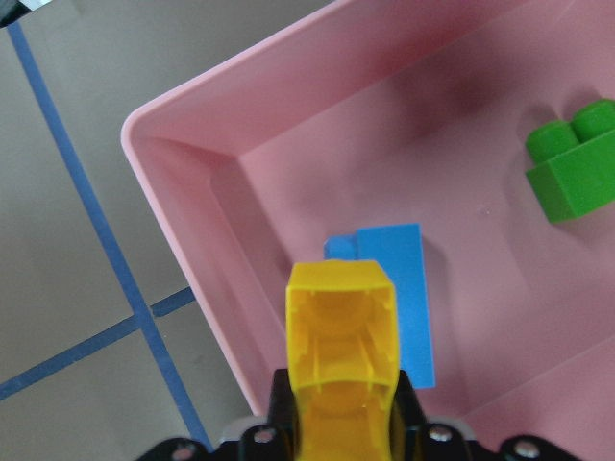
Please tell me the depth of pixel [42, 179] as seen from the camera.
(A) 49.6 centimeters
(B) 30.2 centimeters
B
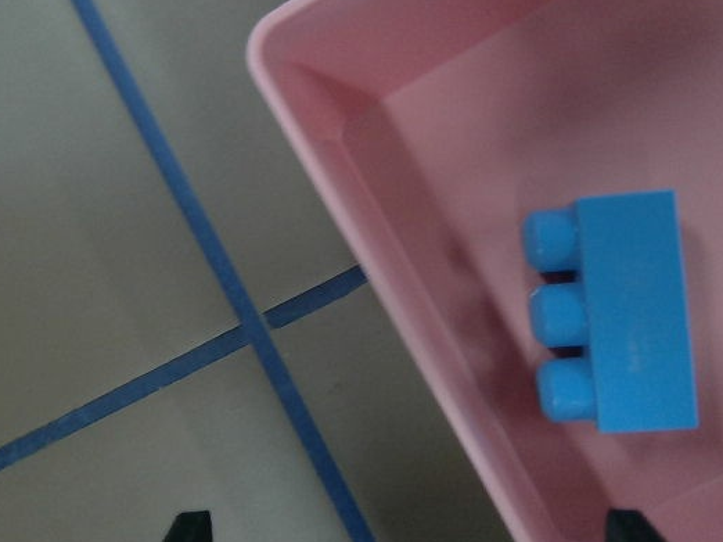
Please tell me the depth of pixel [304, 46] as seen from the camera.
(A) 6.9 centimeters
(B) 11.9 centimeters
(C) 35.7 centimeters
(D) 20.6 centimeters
D
